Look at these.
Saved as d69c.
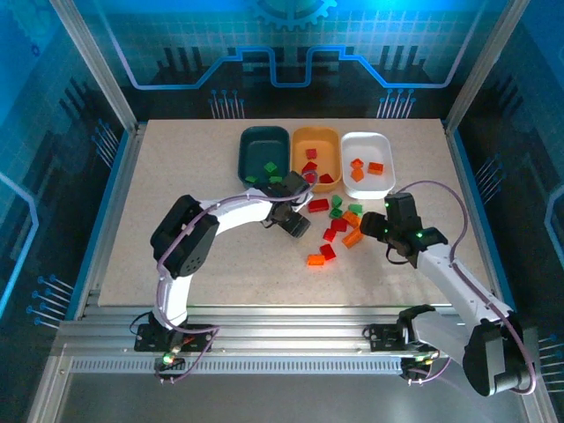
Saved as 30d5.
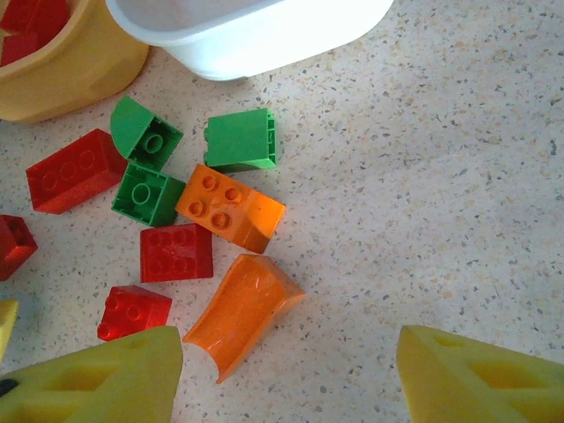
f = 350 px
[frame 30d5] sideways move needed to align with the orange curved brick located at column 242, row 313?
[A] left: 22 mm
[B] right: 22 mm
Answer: [A]
